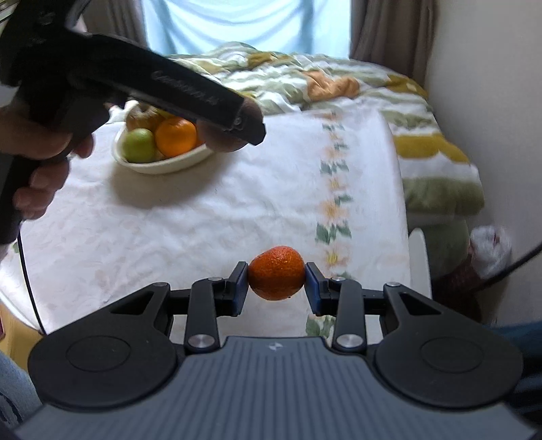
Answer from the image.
Query: What is the distance between the camera and the bowl located at (162, 165)?
A: 2287 mm
B: 557 mm
C: 1129 mm
D: 275 mm
Result: D: 275 mm
Query: What is the distance between the camera and pixel (218, 185)?
A: 564 mm
B: 291 mm
Result: B: 291 mm
Query: What is the distance between the camera and the mandarin located at (276, 273)?
A: 123 mm
B: 46 mm
C: 75 mm
Result: A: 123 mm
Query: What is the distance between the camera and pixel (304, 246)?
A: 238 mm
B: 117 mm
Result: A: 238 mm
